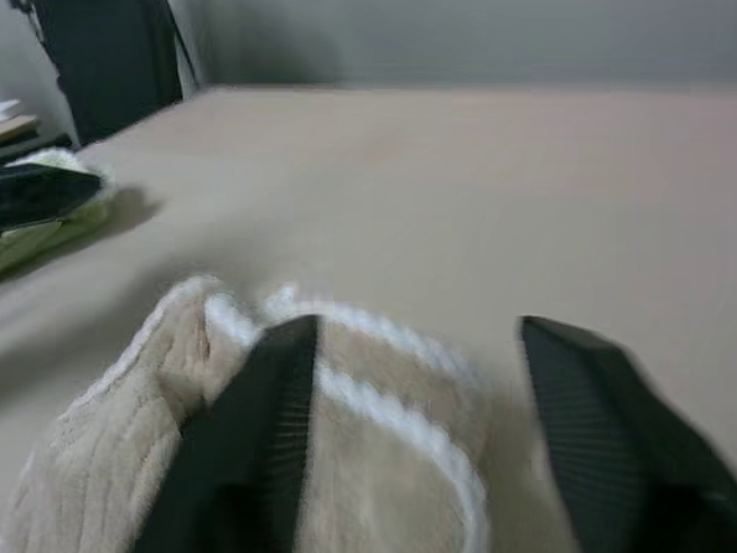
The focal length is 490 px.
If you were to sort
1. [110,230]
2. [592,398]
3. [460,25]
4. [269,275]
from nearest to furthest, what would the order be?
[592,398], [269,275], [110,230], [460,25]

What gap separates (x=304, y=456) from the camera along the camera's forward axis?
0.077m

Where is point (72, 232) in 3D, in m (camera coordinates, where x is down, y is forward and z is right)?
(-0.038, 0.417, -0.255)

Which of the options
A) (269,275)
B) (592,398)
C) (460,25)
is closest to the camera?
(592,398)

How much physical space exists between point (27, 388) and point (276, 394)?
26.7cm

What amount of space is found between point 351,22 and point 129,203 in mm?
559

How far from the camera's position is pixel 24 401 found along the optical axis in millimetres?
258

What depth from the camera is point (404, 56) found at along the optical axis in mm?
833

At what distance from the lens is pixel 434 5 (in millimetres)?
800

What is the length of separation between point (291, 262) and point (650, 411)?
256 mm

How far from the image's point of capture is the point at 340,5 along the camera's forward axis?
2.702 ft

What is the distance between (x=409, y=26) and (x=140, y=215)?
1.947ft

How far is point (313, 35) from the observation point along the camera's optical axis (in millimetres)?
858

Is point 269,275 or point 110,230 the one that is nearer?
point 269,275

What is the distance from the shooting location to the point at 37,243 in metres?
0.400

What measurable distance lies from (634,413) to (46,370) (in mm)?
305

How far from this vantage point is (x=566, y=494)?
78mm

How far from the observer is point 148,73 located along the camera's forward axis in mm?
837

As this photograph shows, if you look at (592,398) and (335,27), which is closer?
(592,398)

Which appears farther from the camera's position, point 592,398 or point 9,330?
point 9,330

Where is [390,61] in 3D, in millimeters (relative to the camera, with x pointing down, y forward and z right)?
(-370, 841, 39)

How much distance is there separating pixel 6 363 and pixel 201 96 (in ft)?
1.996

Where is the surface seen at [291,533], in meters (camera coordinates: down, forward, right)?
(0.037, 0.069, -0.011)
